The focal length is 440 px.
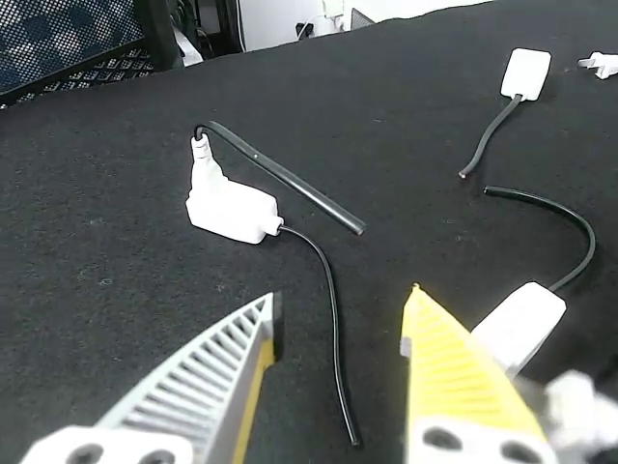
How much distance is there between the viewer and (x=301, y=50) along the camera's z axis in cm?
41.7

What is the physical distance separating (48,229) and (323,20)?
1399 mm

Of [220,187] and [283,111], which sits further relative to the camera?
[283,111]

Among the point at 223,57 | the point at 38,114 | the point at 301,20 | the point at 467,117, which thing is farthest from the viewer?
the point at 301,20

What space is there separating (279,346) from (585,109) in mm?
329

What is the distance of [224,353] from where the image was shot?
0.331 ft

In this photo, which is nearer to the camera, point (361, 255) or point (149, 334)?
point (149, 334)

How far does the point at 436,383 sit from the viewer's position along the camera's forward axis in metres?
0.10

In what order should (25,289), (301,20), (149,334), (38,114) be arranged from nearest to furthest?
(149,334)
(25,289)
(38,114)
(301,20)

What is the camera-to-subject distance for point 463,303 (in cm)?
22.5

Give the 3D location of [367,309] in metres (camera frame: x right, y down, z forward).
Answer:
(0.035, 0.042, 0.224)

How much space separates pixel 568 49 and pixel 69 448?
1.547 feet

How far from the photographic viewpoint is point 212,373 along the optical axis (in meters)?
0.09

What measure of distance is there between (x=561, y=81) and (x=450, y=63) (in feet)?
0.29

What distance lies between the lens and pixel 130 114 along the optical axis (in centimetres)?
35.8

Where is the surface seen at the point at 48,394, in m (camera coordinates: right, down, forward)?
(-0.115, 0.077, 0.202)

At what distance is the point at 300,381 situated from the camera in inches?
7.90

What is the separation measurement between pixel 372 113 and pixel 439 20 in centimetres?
18.2

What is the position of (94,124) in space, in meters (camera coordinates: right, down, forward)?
(-0.162, -0.081, 0.350)

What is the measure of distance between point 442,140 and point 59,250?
0.859ft

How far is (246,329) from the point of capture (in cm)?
11.2

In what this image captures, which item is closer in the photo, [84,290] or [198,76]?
[84,290]

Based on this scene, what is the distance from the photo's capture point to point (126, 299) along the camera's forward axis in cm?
23.6
